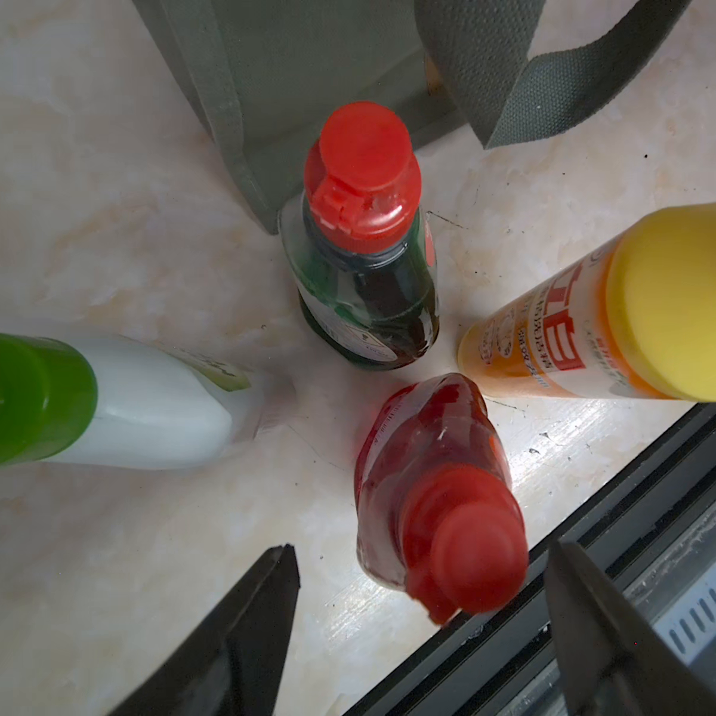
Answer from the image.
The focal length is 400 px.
For the jaws to point directly at the dark red-capped bottle at (443, 545), the camera frame direction is up.
The lateral offset of the dark red-capped bottle at (443, 545) from the gripper fingertips is 0.2 in to the right.
The distance from the fingertips to the yellow pump bottle at (694, 306) is 3.5 in.
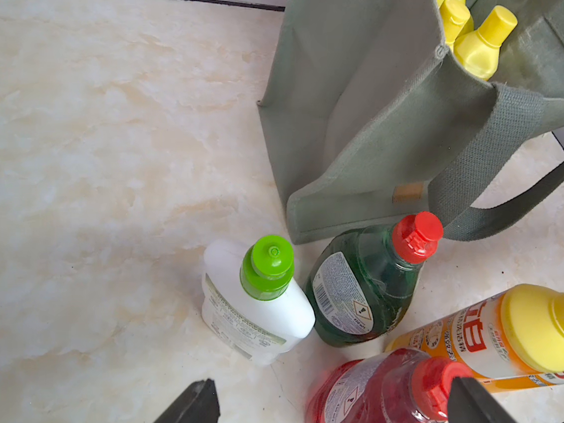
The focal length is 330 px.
The lateral offset of the white bottle at (258, 313) from the gripper fingertips is 1.7 in to the left.
The distance from the fingertips to the dark red-capped bottle at (364, 274) is 6.2 in.
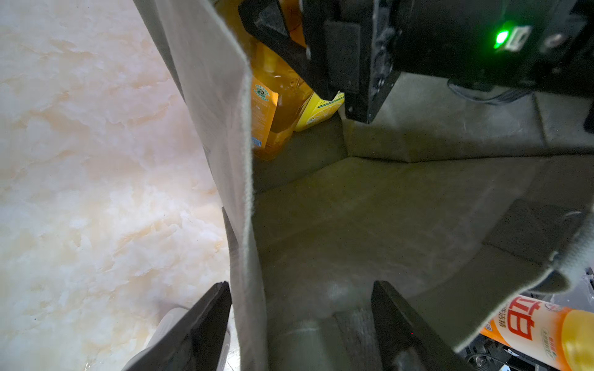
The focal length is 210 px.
The lateral offset of the bottle at (545, 320) from the gripper fingertips is 9.4 in to the right.
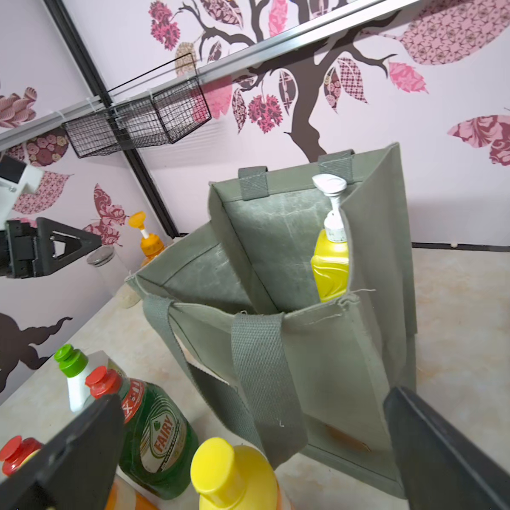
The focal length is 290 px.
The lateral offset of the yellow pump bottle at (329, 261) from the gripper fingertips is 3.2 in to the right.
